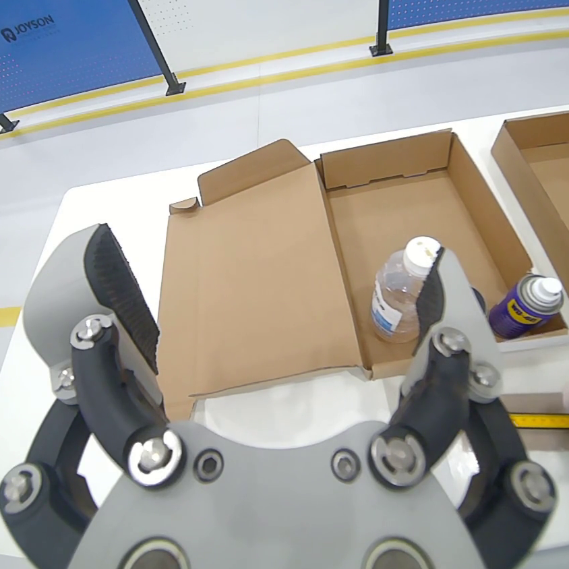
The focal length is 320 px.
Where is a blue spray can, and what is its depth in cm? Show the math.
Pixel: (526, 304)
Edge pixels: (511, 288), (541, 325)
Size in the image = √((541 - 511)² + (325 - 288)²) = 48 px
True size ≈ 4.7 cm
Distance from the camera = focal length · true size / size in the image = 320 · 4.7 / 48 = 31.3 cm
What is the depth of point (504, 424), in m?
0.079
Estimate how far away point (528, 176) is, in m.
0.433
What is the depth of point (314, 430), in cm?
37.0
